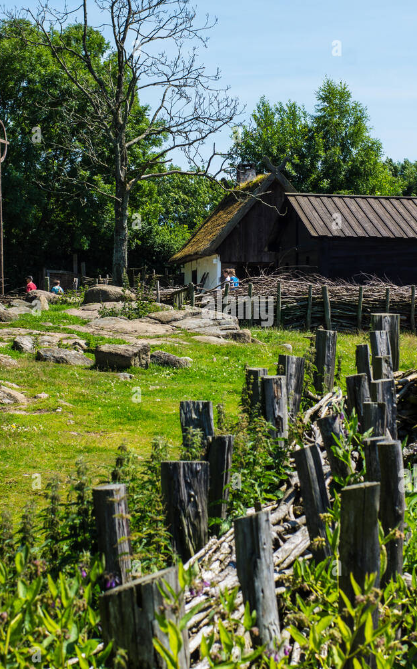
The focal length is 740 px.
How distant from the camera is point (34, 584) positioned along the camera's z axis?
263 centimetres

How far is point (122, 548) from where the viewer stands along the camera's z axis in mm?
2955

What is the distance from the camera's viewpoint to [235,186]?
3503 cm

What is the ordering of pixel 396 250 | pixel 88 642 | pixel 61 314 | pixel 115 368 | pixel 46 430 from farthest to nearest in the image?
pixel 396 250, pixel 61 314, pixel 115 368, pixel 46 430, pixel 88 642

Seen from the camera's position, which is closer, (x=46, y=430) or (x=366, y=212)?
(x=46, y=430)

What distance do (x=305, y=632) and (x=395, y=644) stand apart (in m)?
0.36

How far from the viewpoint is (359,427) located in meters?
4.90

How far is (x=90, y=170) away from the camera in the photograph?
41701mm

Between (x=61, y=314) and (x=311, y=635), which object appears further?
(x=61, y=314)

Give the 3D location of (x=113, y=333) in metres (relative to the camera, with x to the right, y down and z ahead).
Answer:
(-2.11, -0.02, 16.47)

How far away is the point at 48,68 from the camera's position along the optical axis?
4013 centimetres

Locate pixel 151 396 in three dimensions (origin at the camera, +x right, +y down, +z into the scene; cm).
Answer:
(-83, 91, 1078)

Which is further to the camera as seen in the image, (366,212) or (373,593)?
(366,212)

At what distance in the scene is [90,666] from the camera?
2.54m

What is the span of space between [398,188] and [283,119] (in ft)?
32.6

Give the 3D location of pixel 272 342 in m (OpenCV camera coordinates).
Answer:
(1.41, 0.17, 16.25)

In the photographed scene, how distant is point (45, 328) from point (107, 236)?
26701 mm

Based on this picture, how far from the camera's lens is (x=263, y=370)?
5.03 metres

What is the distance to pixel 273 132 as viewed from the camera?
53.7m

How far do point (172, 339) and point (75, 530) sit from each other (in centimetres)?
1229

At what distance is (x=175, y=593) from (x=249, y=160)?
51798mm

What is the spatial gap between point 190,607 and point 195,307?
59.3 feet

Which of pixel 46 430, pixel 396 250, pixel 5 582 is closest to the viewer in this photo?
pixel 5 582
